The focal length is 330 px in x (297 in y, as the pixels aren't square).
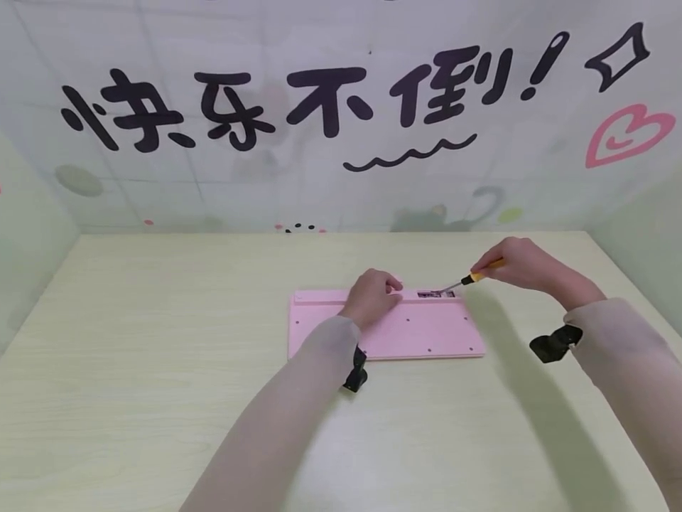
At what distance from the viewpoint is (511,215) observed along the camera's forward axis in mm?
630

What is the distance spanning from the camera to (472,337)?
0.488 meters

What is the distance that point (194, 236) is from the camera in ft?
2.011

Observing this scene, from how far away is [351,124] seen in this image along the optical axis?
1.450 feet

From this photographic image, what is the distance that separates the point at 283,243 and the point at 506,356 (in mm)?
411

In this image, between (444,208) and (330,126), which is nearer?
(330,126)

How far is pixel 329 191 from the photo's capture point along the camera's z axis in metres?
0.544

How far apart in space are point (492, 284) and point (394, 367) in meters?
0.226

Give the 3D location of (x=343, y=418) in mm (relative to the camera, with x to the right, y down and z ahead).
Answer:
(3, 223, 410)

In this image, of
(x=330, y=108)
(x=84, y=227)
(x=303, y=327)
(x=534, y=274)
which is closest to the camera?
(x=534, y=274)

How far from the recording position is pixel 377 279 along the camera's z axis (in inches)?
18.08

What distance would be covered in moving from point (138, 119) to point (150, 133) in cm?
2.3

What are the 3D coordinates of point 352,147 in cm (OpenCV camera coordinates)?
(1.7, -17.3, 47.4)

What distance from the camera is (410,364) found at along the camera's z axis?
465mm

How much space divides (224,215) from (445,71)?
1.344 feet

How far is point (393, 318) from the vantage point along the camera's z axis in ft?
1.627

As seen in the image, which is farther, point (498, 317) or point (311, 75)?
point (498, 317)

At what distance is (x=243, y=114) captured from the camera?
41.7 centimetres

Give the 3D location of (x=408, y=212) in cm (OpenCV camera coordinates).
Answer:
(12.2, -8.8, 60.5)

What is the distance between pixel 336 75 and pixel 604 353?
1.386ft

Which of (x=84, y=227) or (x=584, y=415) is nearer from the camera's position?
(x=584, y=415)

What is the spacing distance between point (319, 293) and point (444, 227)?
0.958ft

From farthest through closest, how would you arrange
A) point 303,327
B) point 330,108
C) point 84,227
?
point 84,227 > point 303,327 > point 330,108
